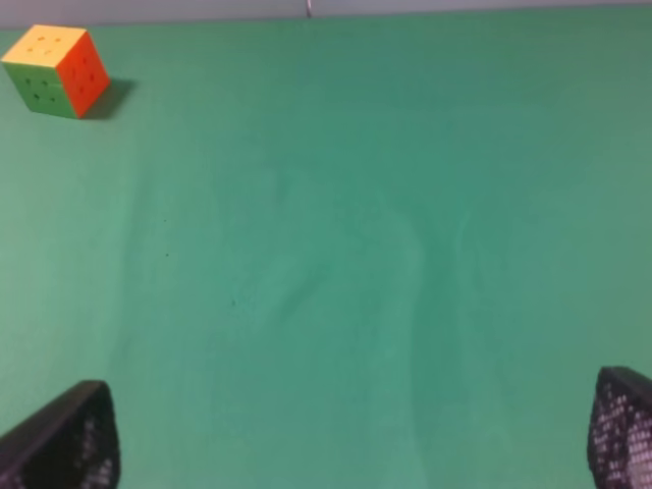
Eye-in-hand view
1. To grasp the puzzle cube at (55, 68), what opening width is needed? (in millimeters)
About 78 mm.
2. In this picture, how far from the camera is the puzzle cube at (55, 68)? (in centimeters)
About 53.3 cm.
